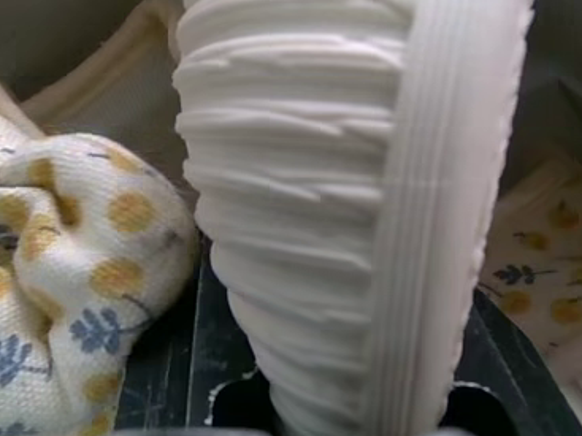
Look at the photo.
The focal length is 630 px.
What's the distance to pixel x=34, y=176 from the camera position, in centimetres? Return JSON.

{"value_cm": 7}

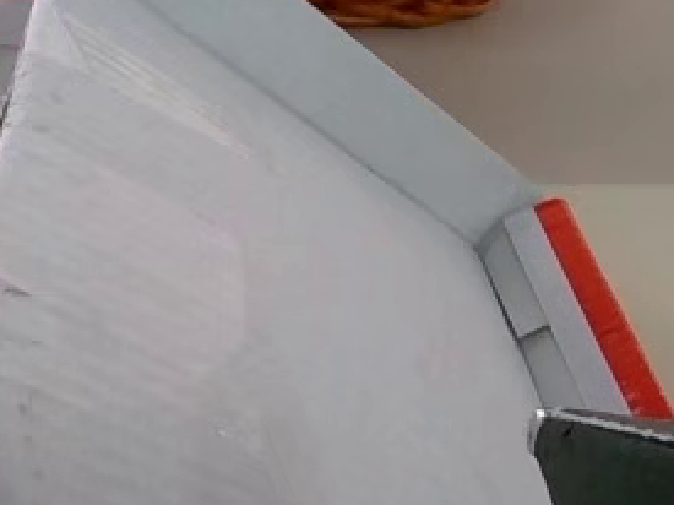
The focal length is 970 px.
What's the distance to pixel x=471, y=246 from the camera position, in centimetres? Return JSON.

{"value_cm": 26}

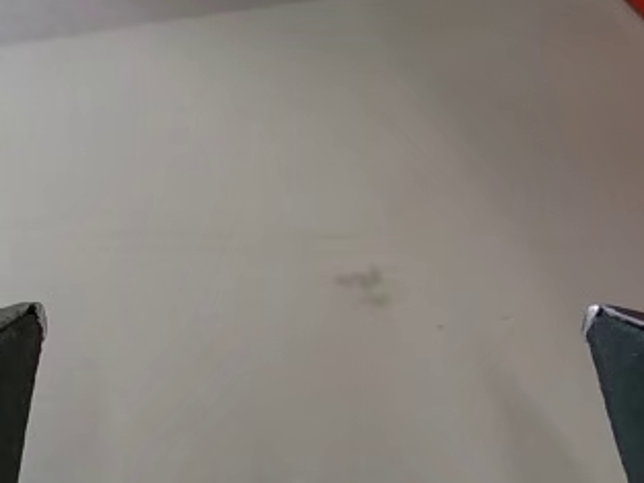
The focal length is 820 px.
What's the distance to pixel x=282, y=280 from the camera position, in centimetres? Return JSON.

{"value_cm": 17}

